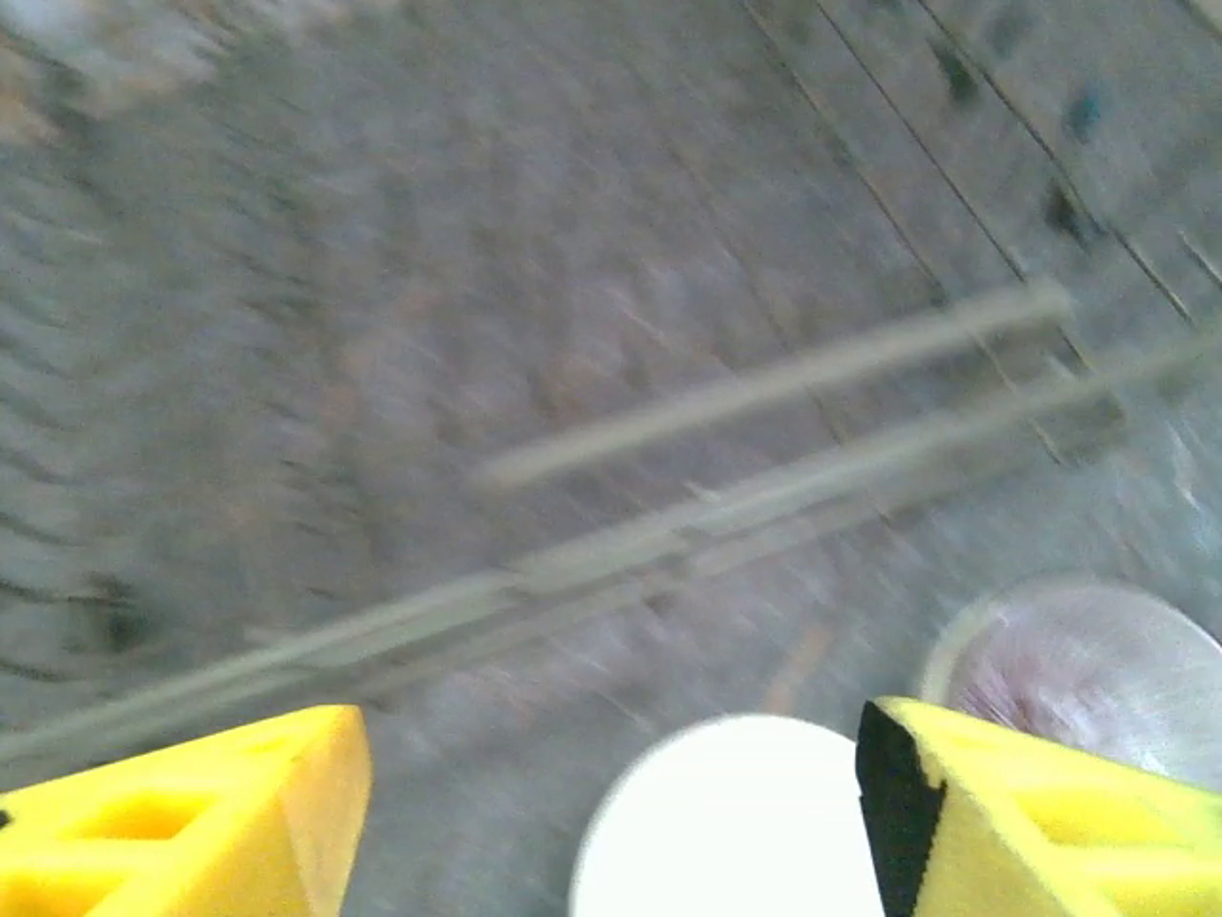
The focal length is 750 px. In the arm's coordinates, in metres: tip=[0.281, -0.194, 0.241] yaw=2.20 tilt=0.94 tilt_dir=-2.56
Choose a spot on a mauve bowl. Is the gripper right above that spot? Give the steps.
Mauve bowl: at (1089, 660)
Going straight down, the gripper lands at: (584, 820)
Error right in the picture ≈ 0.213 m
Error up in the picture ≈ 0.059 m
Picture right, in the arm's axes = (cos(yaw), sin(yaw)) = (cos(2.20), sin(2.20)) = (-0.589, 0.808)
Picture up, in the arm's axes = (-sin(yaw), cos(yaw)) = (-0.808, -0.589)
Move = error right × picture right + error up × picture up = 0.213 × (-0.589, 0.808) + 0.059 × (-0.808, -0.589) = (-0.173, 0.137) m
Target = tip + move = (0.281, -0.194) + (-0.173, 0.137) = (0.108, -0.057) m
Length of the move = √((-0.173)² + 0.137²) = 0.221 m
Lined up (within 0.02 m)? 0.221 ≥ 0.02, so no
